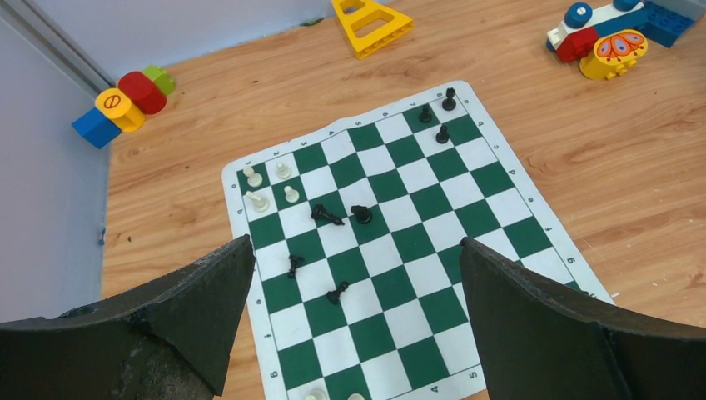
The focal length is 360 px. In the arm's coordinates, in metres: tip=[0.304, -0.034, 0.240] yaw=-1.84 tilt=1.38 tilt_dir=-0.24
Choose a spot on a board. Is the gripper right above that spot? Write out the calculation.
Board: pixel (383, 346)
Spot straight below the gripper: (393, 330)
Gap right in the image ≈ -0.011 m
Gap up in the image ≈ -0.014 m
Image right, in the arm's axes = (cos(yaw), sin(yaw)) = (cos(-1.84), sin(-1.84)) = (-0.266, -0.964)
Image up, in the arm's axes = (-sin(yaw), cos(yaw)) = (0.964, -0.266)
Move = gap right × image right + gap up × image up = -0.011 × (-0.266, -0.964) + (-0.014) × (0.964, -0.266) = (-0.011, 0.014) m
New position = tip + move = (0.304, -0.034) + (-0.011, 0.014) = (0.293, -0.020) m
Length of the move = √((-0.011)² + 0.014²) = 0.018 m
Lined up (within 0.02 m)? 0.018 < 0.02, so yes
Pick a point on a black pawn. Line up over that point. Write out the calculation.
Black pawn: pixel (449, 103)
Spot straight below the gripper: (393, 330)
Gap right in the image ≈ 0.083 m
Gap up in the image ≈ 0.265 m
Image right, in the arm's axes = (cos(yaw), sin(yaw)) = (cos(-1.84), sin(-1.84)) = (-0.266, -0.964)
Image up, in the arm's axes = (-sin(yaw), cos(yaw)) = (0.964, -0.266)
Move = gap right × image right + gap up × image up = 0.083 × (-0.266, -0.964) + 0.265 × (0.964, -0.266) = (0.233, -0.151) m
New position = tip + move = (0.304, -0.034) + (0.233, -0.151) = (0.537, -0.185) m
Length of the move = √(0.233² + (-0.151)²) = 0.278 m
Lined up to begin with (within 0.02 m)? 0.278 ≥ 0.02, so no
